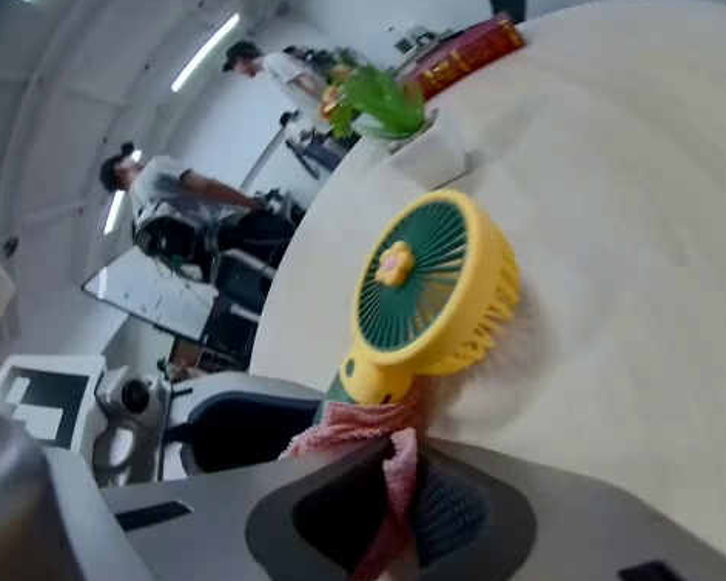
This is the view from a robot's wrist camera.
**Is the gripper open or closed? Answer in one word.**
Closed

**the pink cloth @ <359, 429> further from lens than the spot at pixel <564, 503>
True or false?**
true

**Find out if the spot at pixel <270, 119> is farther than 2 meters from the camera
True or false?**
true

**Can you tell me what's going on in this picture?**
A gripper with a pink cloth at its jaws is next to a yellow and green handheld fan over a pale table, with a potted plant, a red book and people in a workshop-like room behind.

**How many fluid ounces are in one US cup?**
8 fluid ounces

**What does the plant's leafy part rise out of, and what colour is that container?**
A white pot

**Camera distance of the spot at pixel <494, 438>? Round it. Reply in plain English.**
The range from the camera to the spot at pixel <494, 438> is 0.07 meters.

